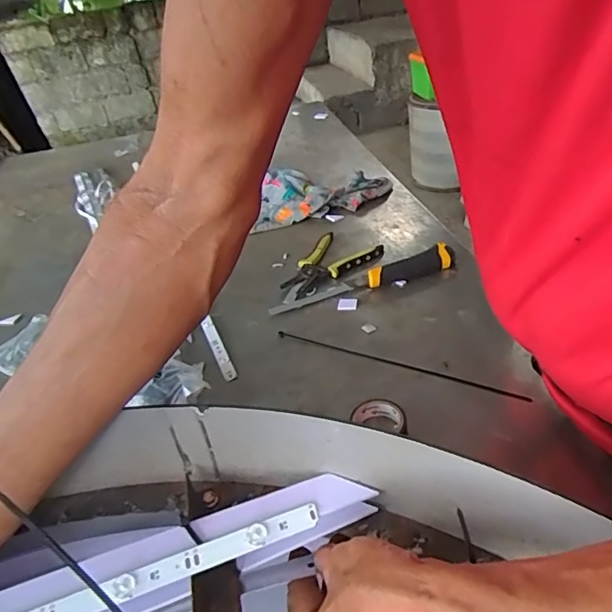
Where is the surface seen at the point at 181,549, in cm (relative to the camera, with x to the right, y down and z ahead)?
(-7.4, 14.4, 32.0)

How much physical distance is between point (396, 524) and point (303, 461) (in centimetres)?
7.3

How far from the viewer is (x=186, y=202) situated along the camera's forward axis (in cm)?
29.2

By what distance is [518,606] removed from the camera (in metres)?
0.206

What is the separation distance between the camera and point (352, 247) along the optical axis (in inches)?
31.99

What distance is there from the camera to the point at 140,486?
0.400 m

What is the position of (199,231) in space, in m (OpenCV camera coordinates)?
(-0.062, -0.044, 0.298)

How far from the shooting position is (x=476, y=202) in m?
0.331

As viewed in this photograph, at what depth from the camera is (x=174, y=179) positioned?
0.292 metres

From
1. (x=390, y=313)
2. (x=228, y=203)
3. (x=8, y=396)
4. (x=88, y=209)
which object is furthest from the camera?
(x=88, y=209)

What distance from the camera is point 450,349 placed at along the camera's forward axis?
585 mm

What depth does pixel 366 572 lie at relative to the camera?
254 millimetres

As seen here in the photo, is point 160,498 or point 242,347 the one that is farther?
point 242,347

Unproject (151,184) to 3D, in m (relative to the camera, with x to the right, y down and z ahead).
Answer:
(-0.091, -0.073, 0.302)

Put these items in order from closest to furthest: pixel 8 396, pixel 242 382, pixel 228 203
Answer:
pixel 228 203, pixel 8 396, pixel 242 382

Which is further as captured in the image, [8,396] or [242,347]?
[242,347]

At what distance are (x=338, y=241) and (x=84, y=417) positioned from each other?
1.905 feet

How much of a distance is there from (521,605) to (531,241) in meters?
0.186

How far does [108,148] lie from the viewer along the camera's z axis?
55.70 inches

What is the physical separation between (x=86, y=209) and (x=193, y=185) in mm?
911

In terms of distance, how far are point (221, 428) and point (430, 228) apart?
0.549 meters

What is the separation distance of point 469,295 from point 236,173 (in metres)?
0.450

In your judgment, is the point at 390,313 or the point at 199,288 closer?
the point at 199,288
